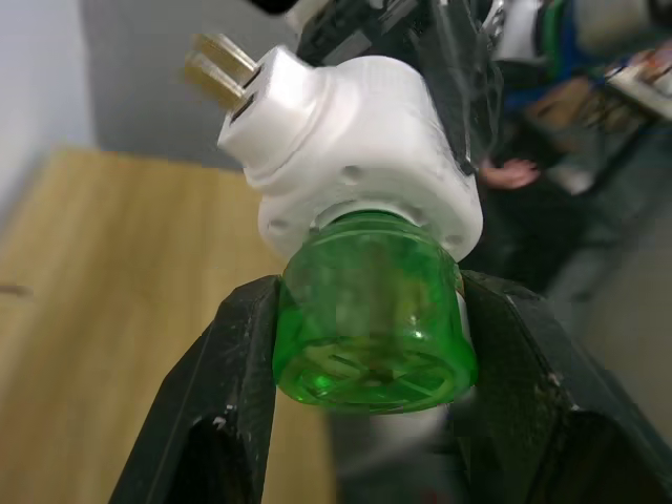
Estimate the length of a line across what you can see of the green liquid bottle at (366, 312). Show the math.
Physical span ≈ 3.6 cm
Opposite edges: (277, 312), (460, 312)
Span in the image = 460 - 277 = 183 px
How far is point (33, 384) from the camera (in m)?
0.299
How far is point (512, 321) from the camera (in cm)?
6.9
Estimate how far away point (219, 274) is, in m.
0.404
